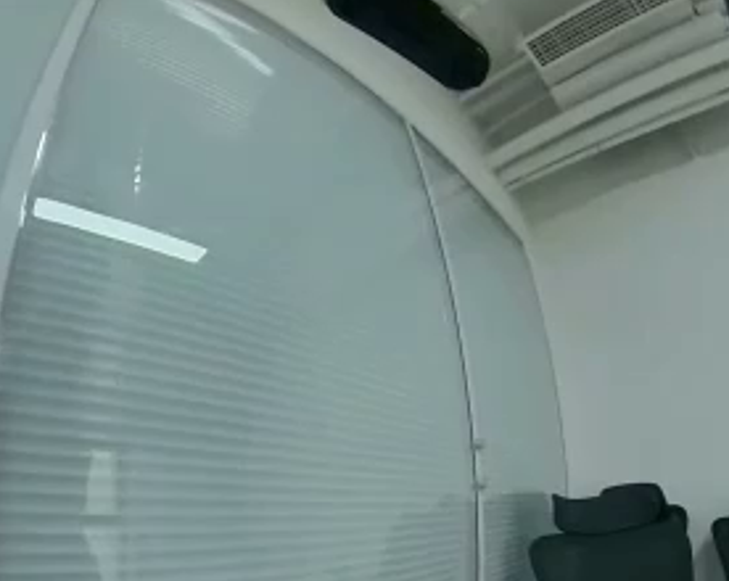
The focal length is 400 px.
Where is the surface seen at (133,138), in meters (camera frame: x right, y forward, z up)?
(-0.327, 0.566, 0.258)

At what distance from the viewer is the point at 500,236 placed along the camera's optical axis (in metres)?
1.84

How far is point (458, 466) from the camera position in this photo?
0.91 metres

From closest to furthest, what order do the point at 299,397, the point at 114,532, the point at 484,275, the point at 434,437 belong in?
1. the point at 114,532
2. the point at 299,397
3. the point at 434,437
4. the point at 484,275

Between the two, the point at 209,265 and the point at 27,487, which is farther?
the point at 209,265

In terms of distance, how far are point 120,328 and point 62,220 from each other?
163 mm

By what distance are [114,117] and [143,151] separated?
0.08 metres

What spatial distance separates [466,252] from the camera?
1391 millimetres

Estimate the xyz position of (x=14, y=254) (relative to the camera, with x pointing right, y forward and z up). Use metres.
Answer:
(-0.380, 0.354, 0.074)

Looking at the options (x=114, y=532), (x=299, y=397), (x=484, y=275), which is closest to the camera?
(x=114, y=532)

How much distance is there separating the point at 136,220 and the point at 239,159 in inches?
10.66

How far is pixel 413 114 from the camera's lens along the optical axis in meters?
1.56

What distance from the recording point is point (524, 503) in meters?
1.18

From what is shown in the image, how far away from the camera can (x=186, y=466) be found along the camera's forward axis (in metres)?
0.41

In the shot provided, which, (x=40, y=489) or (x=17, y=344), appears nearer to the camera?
(x=40, y=489)

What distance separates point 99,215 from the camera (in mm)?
463

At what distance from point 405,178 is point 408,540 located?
96.6 cm

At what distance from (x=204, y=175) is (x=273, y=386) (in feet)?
1.20

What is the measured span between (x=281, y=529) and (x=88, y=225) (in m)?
0.49

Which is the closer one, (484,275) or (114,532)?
(114,532)

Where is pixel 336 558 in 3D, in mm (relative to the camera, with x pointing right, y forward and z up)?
(-17, 528, -402)

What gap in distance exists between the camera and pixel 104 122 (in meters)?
0.54

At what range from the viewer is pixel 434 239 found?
1231 mm
